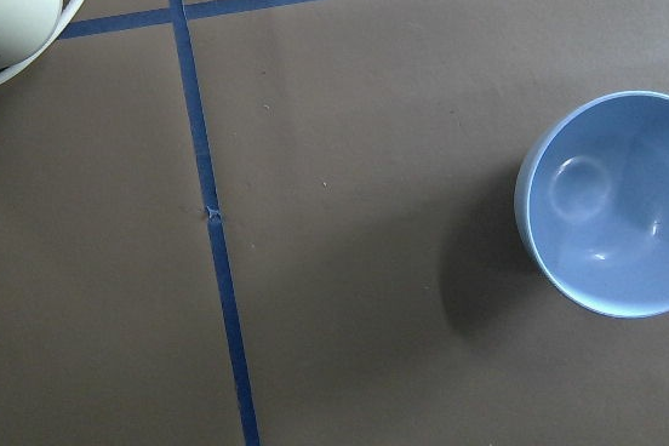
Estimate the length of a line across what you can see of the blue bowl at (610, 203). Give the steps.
Physical size ≈ 12.6 cm
Edges: (598, 98), (598, 312)
Size in the image = 312 - 98 = 214 px
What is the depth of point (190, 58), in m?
0.364
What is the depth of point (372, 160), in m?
0.371
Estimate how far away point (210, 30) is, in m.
0.364
